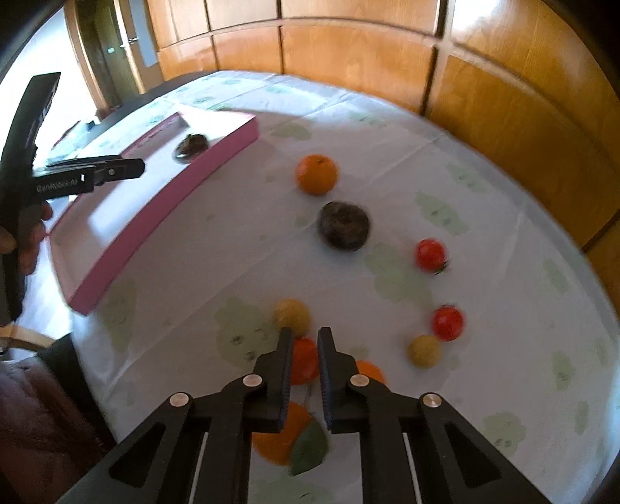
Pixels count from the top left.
Prompt: How far does the yellowish fruit near 291,316 lie from the point of view of this shot (centimetres)? Roughly is fine.
Response: That's 14 centimetres.

Prompt: Give me the range from the camera to the leaf near 309,449. In centimetres, please. Roughly is fine.
Response: Estimated at 9 centimetres.

Prompt: Order point 182,344 and the red tomato near 304,360 by distance to the camera: which is closest?
Response: Pretty sure it's the red tomato near 304,360.

Prompt: Based on this photo, what's the distance between point 182,344 and the leaf near 309,449 (centimetres)? Roughly is fine.
Response: Around 12 centimetres.

Prompt: What distance is point 290,414 from the camera at (centimetres)? Roughly is fine.
Response: The depth is 11 centimetres.

